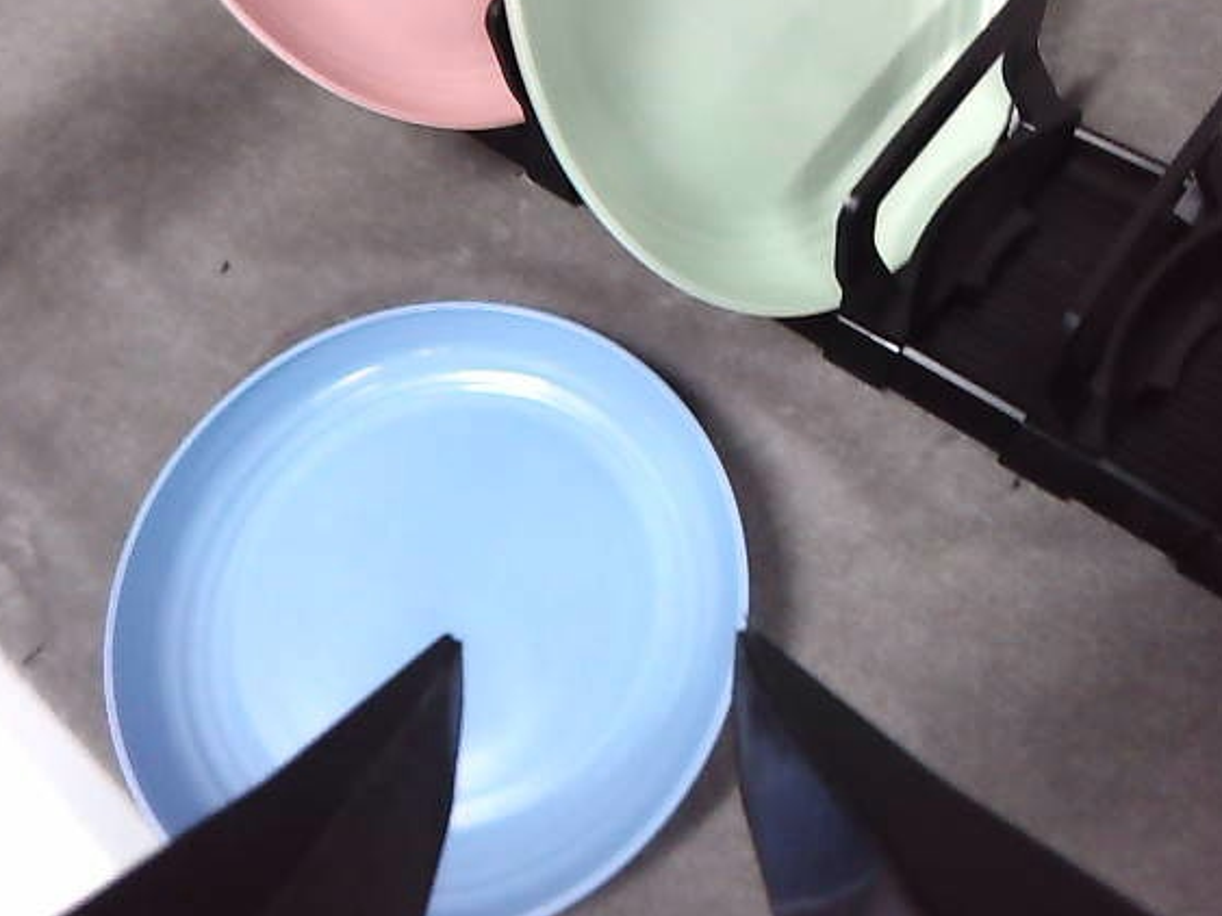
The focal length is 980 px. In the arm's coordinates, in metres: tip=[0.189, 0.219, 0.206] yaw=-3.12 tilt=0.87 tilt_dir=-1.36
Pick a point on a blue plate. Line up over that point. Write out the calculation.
Blue plate: pixel (476, 472)
Spot straight below the gripper: (727, 820)
Error right in the image ≈ -0.078 m
Error up in the image ≈ 0.110 m
Image right, in the arm's axes = (cos(yaw), sin(yaw)) = (cos(-3.12), sin(-3.12)) = (-1.000, -0.022)
Image up, in the arm's axes = (-sin(yaw), cos(yaw)) = (0.022, -1.000)
Move = error right × image right + error up × image up = -0.078 × (-1.000, -0.022) + 0.110 × (0.022, -1.000) = (0.080, -0.108) m
Target = tip + move = (0.189, 0.219) + (0.080, -0.108) = (0.269, 0.111) m
Length of the move = √(0.080² + (-0.108)²) = 0.134 m
Already lined up (within 0.02 m)? 0.134 ≥ 0.02, so no
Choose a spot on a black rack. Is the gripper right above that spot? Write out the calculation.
Black rack: pixel (1075, 313)
Spot straight below the gripper: (727, 820)
Error right in the image ≈ 0.099 m
Error up in the image ≈ 0.110 m
Image right, in the arm's axes = (cos(yaw), sin(yaw)) = (cos(-3.12), sin(-3.12)) = (-1.000, -0.022)
Image up, in the arm's axes = (-sin(yaw), cos(yaw)) = (0.022, -1.000)
Move = error right × image right + error up × image up = 0.099 × (-1.000, -0.022) + 0.110 × (0.022, -1.000) = (-0.097, -0.112) m
Target = tip + move = (0.189, 0.219) + (-0.097, -0.112) = (0.092, 0.107) m
Length of the move = √((-0.097)² + (-0.112)²) = 0.148 m
Lined up (within 0.02 m)? 0.148 ≥ 0.02, so no
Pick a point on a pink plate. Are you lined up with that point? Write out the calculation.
Pink plate: pixel (370, 1)
Spot straight below the gripper: (727, 820)
Error right in the image ≈ -0.110 m
Error up in the image ≈ 0.276 m
Image right, in the arm's axes = (cos(yaw), sin(yaw)) = (cos(-3.12), sin(-3.12)) = (-1.000, -0.022)
Image up, in the arm's axes = (-sin(yaw), cos(yaw)) = (0.022, -1.000)
Move = error right × image right + error up × image up = -0.110 × (-1.000, -0.022) + 0.276 × (0.022, -1.000) = (0.116, -0.274) m
Target = tip + move = (0.189, 0.219) + (0.116, -0.274) = (0.305, -0.055) m
Length of the move = √(0.116² + (-0.274)²) = 0.298 m
Lined up (within 0.02 m)? 0.298 ≥ 0.02, so no
